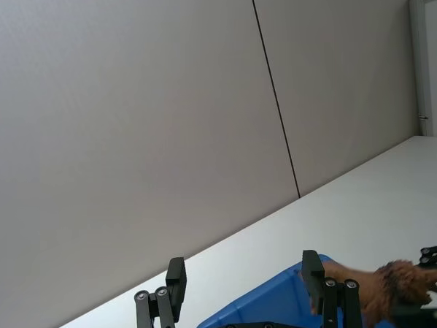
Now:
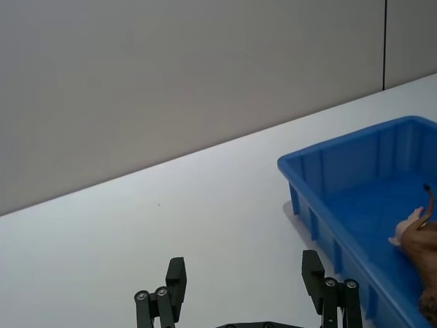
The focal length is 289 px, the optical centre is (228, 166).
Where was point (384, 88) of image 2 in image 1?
[299, 195]
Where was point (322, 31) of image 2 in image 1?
[233, 158]
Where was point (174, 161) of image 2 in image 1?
[97, 316]
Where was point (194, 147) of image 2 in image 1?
[120, 290]
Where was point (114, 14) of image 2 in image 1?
[19, 176]
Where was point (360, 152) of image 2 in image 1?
[277, 300]
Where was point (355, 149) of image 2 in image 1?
[273, 299]
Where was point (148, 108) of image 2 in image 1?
[63, 261]
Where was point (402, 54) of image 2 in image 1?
[308, 163]
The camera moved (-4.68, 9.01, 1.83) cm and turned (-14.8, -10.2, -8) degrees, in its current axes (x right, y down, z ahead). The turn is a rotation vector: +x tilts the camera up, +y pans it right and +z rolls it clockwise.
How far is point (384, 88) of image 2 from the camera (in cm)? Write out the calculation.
Match in image 1: (299, 195)
Lens distortion: small
Corrected for the turn = (299, 195) rotated by (14.8, 10.2, 8) degrees = (357, 133)
Disparity in y = 133 - 88 = 45 px
Pixels from centre = 133 - 166 = -33 px
Depth = (focal length * move down - pixels from centre * move ahead) / disparity = (289 * 9.01 - (-33) * 1.83) / 45 = (2603.89 - (-60.39)) / 45 = 2664.28 / 45 = 59.2 cm
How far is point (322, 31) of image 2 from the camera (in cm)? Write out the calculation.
Match in image 1: (233, 158)
Lens distortion: small
Corrected for the turn = (233, 158) rotated by (14.8, 10.2, 8) degrees = (293, 85)
Disparity in y = 85 - 31 = 54 px
Pixels from centre = 85 - 166 = -81 px
Depth = (focal length * move down - pixels from centre * move ahead) / disparity = (289 * 9.01 - (-81) * 1.83) / 54 = (2603.89 - (-148.23)) / 54 = 2752.12 / 54 = 51.0 cm
